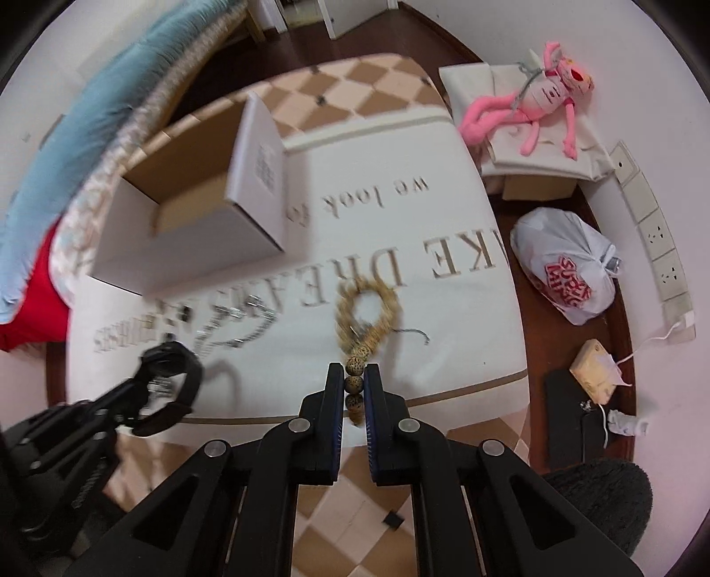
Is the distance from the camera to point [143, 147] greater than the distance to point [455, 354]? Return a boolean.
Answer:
true
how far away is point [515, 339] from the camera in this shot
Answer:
15.4 centimetres
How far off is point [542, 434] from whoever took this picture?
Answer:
47.4 centimetres
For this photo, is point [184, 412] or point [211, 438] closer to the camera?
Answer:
point [184, 412]
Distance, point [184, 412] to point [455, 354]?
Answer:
17.6 centimetres
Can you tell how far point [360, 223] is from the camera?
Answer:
19.3 centimetres
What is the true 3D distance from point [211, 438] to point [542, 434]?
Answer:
66.7 centimetres
